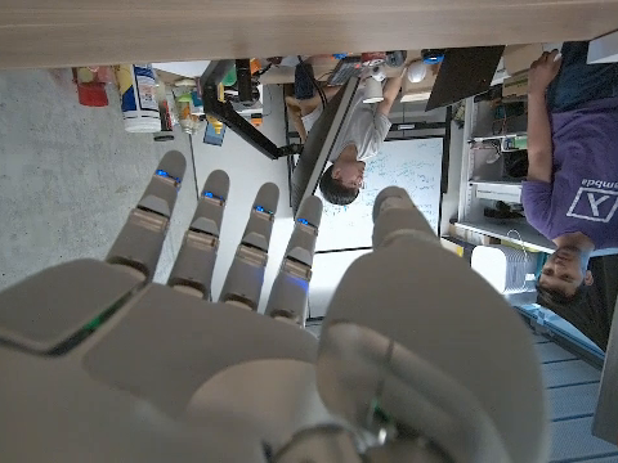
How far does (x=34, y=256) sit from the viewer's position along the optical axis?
2.077ft

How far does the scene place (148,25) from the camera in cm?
42.5

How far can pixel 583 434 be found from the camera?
4.692 ft

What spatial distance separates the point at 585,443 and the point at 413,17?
1880mm

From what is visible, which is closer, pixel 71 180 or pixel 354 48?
pixel 354 48

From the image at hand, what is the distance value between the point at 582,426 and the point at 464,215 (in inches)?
50.06

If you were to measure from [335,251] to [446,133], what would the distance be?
104.9 centimetres

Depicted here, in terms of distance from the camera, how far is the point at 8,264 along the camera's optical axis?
1.848ft

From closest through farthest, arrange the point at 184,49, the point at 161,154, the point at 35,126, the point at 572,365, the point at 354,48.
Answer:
the point at 184,49 < the point at 354,48 < the point at 35,126 < the point at 161,154 < the point at 572,365

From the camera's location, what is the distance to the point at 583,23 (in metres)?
0.586

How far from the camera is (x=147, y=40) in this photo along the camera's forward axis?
474 millimetres

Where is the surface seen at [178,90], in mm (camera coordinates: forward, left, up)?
(1186, 557, 551)

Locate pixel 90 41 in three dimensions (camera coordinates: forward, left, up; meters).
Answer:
(0.457, 0.364, 0.292)

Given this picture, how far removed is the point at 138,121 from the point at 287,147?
0.477m

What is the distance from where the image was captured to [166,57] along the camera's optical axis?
544 mm

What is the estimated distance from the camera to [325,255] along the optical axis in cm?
239.1

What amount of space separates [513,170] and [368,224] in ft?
3.333

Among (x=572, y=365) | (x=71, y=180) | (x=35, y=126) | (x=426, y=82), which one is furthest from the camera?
(x=572, y=365)

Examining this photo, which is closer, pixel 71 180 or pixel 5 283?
pixel 5 283

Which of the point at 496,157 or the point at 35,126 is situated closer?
the point at 35,126

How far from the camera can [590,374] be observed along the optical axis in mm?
1784

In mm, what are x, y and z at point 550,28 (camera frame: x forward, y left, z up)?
(595, -463, 361)

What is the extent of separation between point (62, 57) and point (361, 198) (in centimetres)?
184.4
